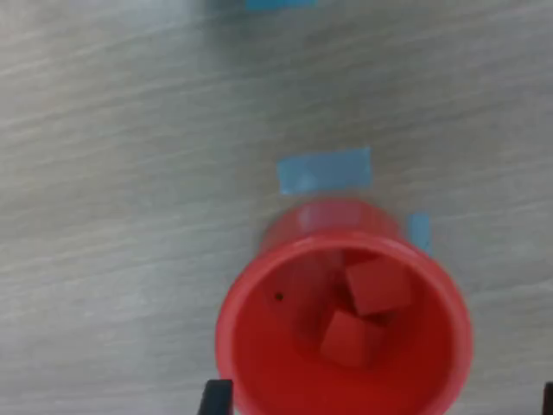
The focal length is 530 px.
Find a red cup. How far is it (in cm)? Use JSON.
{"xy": [275, 317], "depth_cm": 26.1}
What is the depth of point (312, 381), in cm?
24.1
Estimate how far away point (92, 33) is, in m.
0.238
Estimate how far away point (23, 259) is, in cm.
27.6
